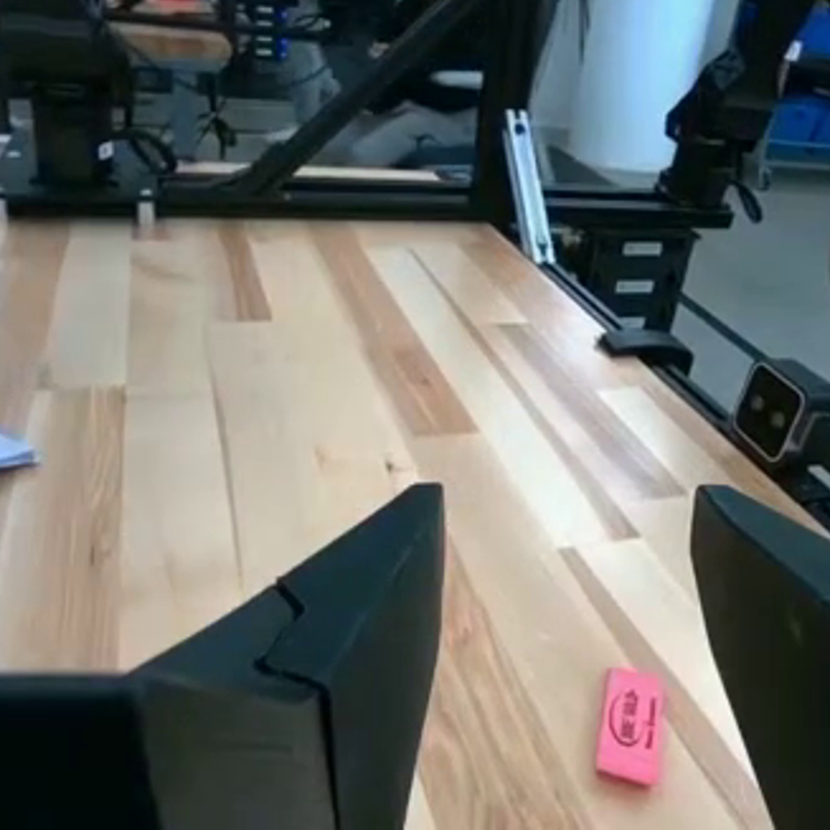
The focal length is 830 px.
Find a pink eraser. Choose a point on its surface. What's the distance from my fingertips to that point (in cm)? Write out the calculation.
Where the fingertips would meet: at (576, 525), depth ≈ 11.0 cm
Pink eraser: at (633, 704), depth ≈ 27.9 cm
Forward = object depth - fingertip depth = 27.9 - 11.0 = 16.9 cm
Right of the fingertips ≈ 3.5 cm
Down from the fingertips ≈ 9.1 cm
Distance = √(forward² + right² + down²) = √(16.9² + 3.5² + 9.1²) = 19.5 cm
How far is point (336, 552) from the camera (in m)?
0.084
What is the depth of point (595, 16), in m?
3.772
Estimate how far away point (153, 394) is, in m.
0.432
